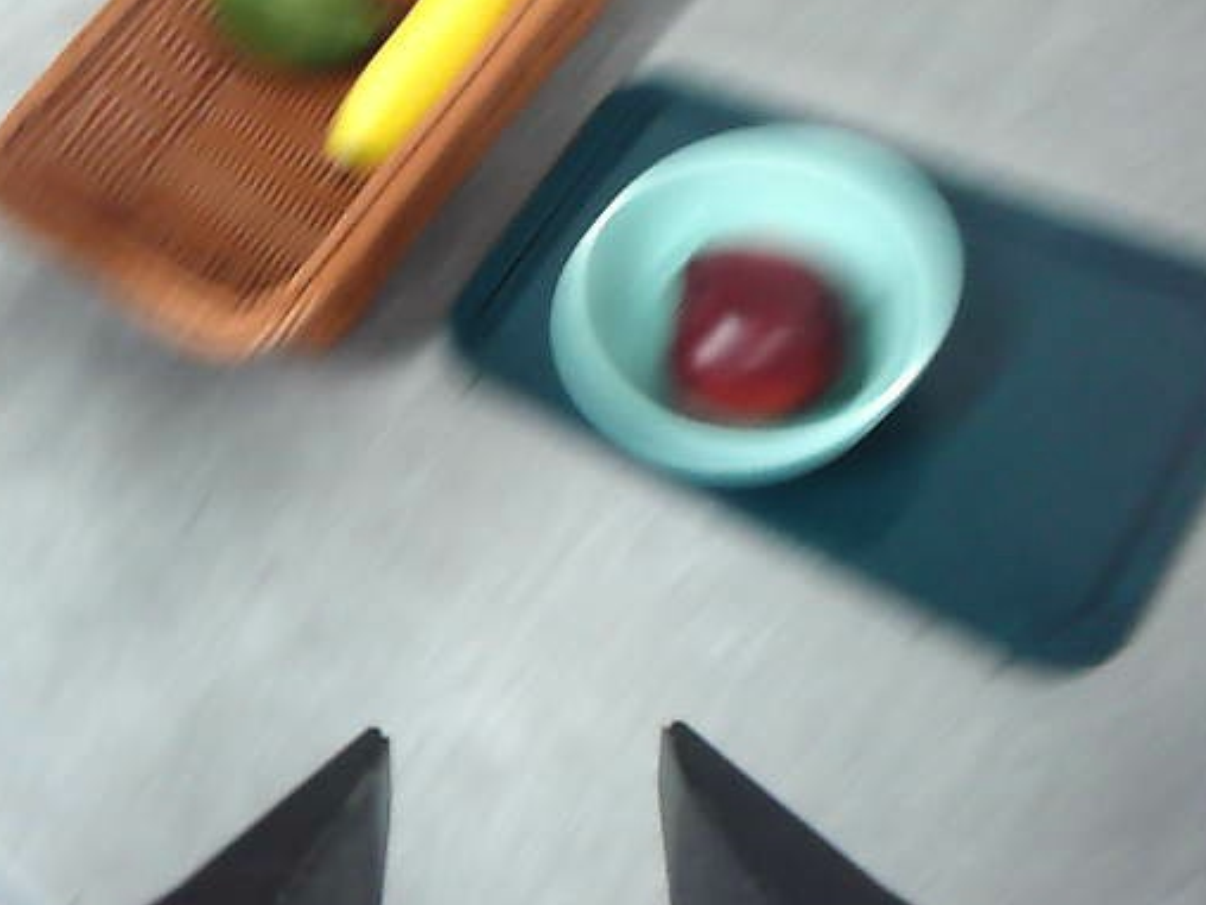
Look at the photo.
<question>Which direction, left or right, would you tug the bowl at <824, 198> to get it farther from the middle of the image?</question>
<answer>Right</answer>
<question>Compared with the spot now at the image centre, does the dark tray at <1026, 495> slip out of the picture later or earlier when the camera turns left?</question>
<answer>Earlier</answer>
